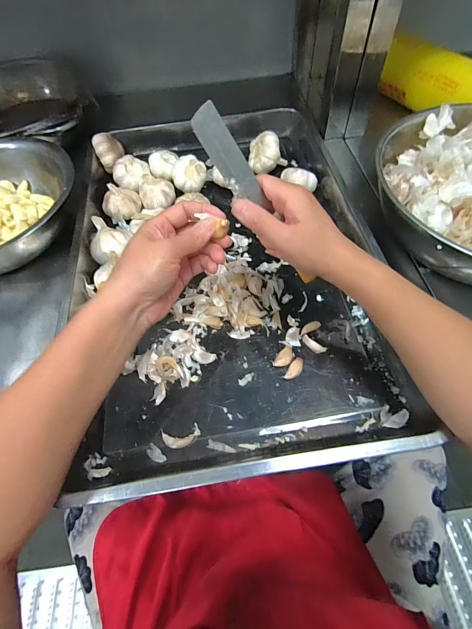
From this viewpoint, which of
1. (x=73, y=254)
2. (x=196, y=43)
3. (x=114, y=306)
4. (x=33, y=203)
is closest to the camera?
(x=114, y=306)

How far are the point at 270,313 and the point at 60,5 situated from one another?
48.45 inches

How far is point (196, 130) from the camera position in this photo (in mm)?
248

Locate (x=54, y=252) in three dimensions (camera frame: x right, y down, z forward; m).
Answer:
(-0.287, -0.098, 0.479)

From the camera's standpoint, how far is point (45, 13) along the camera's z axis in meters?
0.94

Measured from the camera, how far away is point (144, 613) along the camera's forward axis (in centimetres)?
44.4

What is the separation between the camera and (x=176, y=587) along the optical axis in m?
0.46

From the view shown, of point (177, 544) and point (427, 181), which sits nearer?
point (427, 181)

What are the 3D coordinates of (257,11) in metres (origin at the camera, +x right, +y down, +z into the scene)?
(0.066, -0.923, 0.921)

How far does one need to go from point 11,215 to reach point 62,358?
386 millimetres

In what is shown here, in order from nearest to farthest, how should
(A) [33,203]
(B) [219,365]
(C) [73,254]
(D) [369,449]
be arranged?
(D) [369,449], (B) [219,365], (C) [73,254], (A) [33,203]

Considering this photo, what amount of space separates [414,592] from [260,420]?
387 millimetres

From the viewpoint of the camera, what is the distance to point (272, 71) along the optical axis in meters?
0.99

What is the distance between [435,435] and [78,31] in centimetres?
140.5

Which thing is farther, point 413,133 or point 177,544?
point 177,544

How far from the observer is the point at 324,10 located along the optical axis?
635mm

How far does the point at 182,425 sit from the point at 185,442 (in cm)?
1.8

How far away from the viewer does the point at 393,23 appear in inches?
18.02

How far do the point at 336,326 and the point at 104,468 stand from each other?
0.30 metres

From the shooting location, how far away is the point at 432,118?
456mm

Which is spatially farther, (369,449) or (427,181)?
(427,181)

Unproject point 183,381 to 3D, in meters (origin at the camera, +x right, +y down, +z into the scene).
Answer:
(-0.061, 0.078, 0.351)

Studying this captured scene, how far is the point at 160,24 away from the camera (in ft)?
3.15
